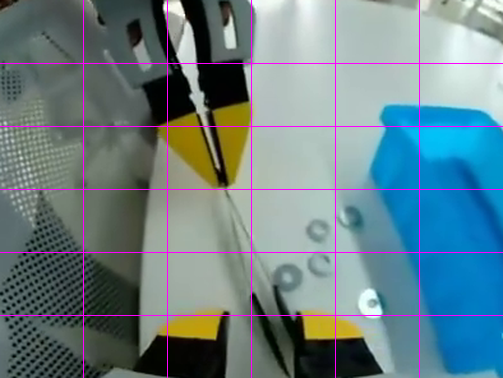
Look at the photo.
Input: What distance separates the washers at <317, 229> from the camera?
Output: Around 6.3 in.
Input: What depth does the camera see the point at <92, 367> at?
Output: Around 4.5 in.
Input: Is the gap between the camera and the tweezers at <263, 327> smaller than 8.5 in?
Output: Yes.
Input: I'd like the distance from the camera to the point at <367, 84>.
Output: Around 10.6 in.
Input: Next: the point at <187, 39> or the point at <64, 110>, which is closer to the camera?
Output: The point at <64, 110>.
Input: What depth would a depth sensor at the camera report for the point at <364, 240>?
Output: Around 6.1 in.
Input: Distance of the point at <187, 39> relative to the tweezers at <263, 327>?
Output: Around 15.1 in.
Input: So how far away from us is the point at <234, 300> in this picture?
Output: Around 5.3 in.
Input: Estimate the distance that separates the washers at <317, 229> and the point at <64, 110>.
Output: Around 7.4 in.
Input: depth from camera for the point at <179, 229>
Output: Around 6.3 in.
